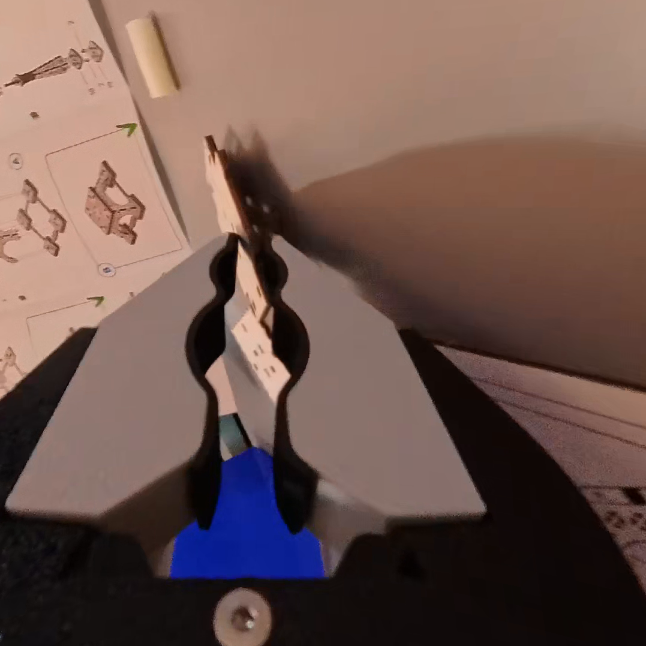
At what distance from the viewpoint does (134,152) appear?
0.215m

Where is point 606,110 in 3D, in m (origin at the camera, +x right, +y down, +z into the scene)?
(0.035, -0.027, 0.066)

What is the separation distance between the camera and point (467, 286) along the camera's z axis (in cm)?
10.1

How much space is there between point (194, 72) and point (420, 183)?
0.096 meters

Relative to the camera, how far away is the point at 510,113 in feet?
0.248

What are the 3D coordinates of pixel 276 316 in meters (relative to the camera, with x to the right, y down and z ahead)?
(-0.011, -0.002, 0.108)

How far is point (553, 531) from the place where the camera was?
0.070 m

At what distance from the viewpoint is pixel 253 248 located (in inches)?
5.43

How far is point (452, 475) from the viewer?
75 millimetres

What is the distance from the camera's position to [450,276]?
0.104 meters

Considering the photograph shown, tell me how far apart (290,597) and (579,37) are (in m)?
0.075

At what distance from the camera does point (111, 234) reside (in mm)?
233

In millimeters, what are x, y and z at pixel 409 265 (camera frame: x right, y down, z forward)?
(19, -14, 112)

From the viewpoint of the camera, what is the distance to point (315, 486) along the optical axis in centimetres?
7.1

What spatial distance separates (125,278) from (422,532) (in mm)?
220
